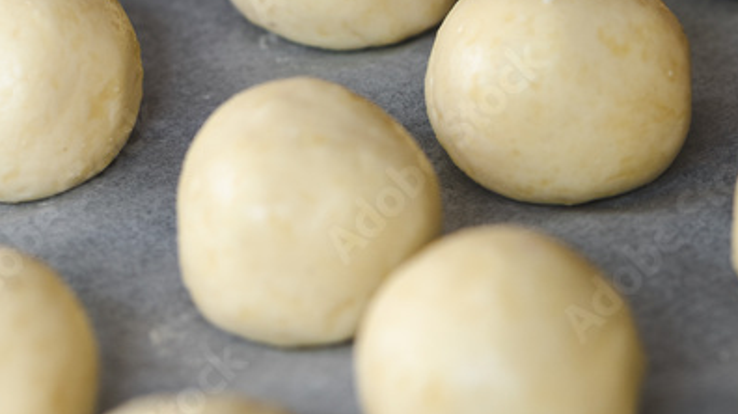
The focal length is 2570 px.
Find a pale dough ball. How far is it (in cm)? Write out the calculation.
Location: (498, 368)
Edge pixels: (353, 364), (643, 368)
Size in pixels = sqrt((643 - 353)**2 + (368 - 364)**2) = 290 px
Actual size ~ 4.2 cm
Distance from the camera = focal length * actual size / size in pixels = 2570 * 4.2 / 290 = 37.2 cm
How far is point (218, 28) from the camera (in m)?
0.472
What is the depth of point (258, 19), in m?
0.467
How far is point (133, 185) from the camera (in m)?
0.433
